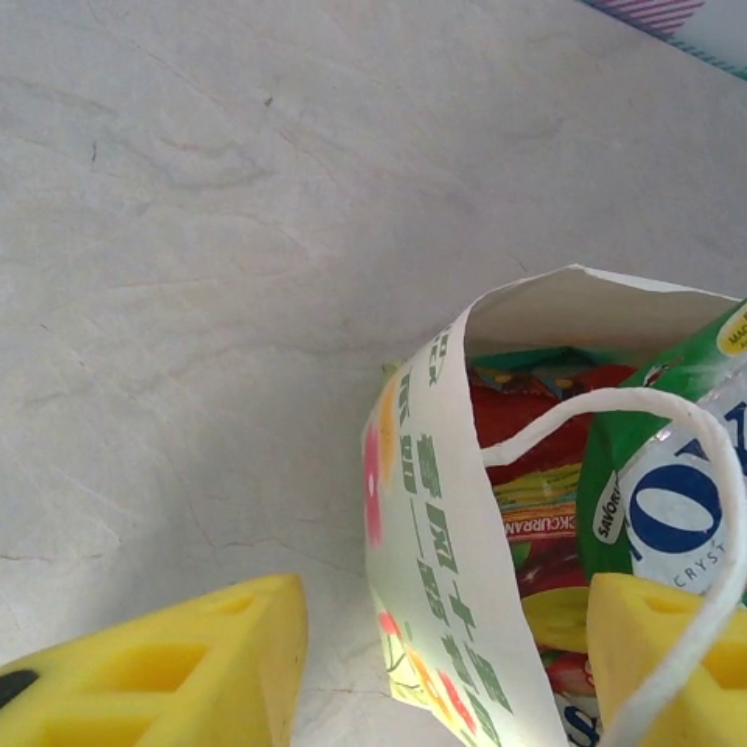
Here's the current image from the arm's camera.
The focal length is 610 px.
[request] how far do the fingers have to go forward to get to the white printed paper bag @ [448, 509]
(Unit: inches)
[reply] 2.5
